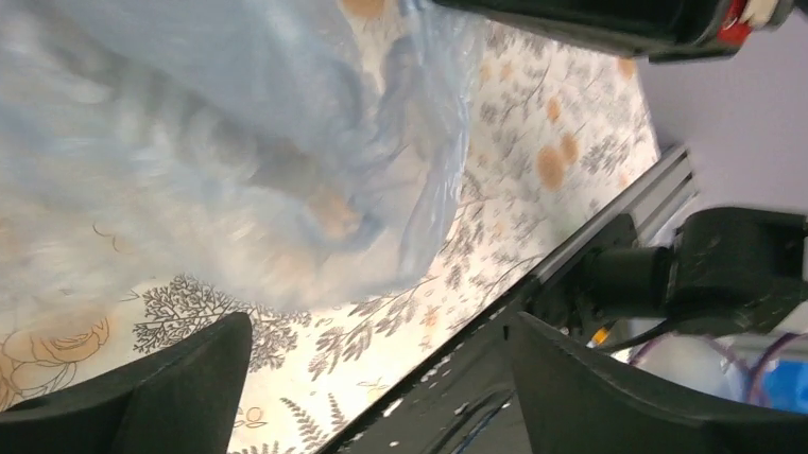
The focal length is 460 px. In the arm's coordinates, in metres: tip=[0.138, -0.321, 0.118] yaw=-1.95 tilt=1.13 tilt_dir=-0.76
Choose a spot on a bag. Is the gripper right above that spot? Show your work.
Bag: at (211, 138)
Spot straight below the gripper: (256, 316)
Gap right in the picture ≈ -0.027 m
Gap up in the picture ≈ 0.087 m
Picture right, in the arm's axes = (cos(yaw), sin(yaw)) = (cos(-1.95), sin(-1.95)) = (-0.370, -0.929)
Picture up, in the arm's axes = (-sin(yaw), cos(yaw)) = (0.929, -0.370)
Move = gap right × picture right + gap up × picture up = -0.027 × (-0.370, -0.929) + 0.087 × (0.929, -0.370) = (0.091, -0.007) m
Target = tip + move = (0.138, -0.321) + (0.091, -0.007) = (0.229, -0.328) m
Distance to move = √(0.091² + (-0.007)²) = 0.091 m
Lined up (within 0.02 m)? 0.091 ≥ 0.02, so no
